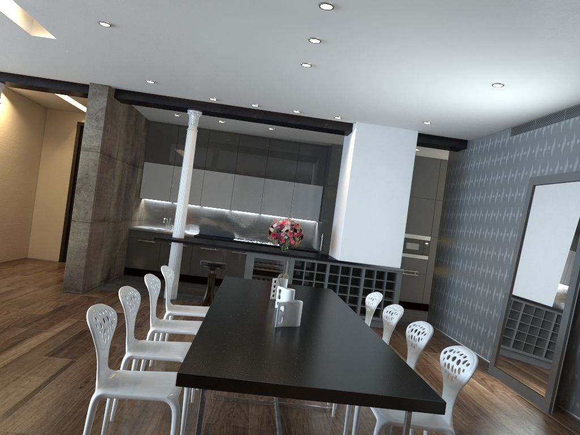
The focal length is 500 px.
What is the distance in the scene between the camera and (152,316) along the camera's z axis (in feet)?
13.6

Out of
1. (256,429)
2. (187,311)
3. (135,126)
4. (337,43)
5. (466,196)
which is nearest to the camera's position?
(256,429)

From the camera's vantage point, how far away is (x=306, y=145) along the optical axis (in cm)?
1005

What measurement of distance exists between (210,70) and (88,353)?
3.24 meters

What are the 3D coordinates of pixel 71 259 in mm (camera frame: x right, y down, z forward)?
(-3099, 599, 7129)

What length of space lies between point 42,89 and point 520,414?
7486 millimetres

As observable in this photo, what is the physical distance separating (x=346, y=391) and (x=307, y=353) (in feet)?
1.87

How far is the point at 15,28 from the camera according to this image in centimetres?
507

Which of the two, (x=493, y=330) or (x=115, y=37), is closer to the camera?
(x=115, y=37)

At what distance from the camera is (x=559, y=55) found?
3.94 meters

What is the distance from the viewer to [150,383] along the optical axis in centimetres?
280

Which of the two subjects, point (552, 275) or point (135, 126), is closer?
point (552, 275)

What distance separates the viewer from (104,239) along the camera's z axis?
791 cm

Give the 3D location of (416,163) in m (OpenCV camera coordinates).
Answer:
(2.46, -1.05, 9.78)

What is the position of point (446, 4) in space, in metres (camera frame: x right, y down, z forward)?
(1.04, -1.41, 3.33)

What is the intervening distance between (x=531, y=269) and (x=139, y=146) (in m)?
6.92

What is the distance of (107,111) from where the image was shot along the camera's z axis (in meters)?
7.22

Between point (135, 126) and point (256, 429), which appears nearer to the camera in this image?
point (256, 429)

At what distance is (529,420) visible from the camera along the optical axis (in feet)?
14.2

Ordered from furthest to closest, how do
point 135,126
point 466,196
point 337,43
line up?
point 135,126, point 466,196, point 337,43

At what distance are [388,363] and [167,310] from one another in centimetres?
263

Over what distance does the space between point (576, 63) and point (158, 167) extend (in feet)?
24.9

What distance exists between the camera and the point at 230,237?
33.9 ft
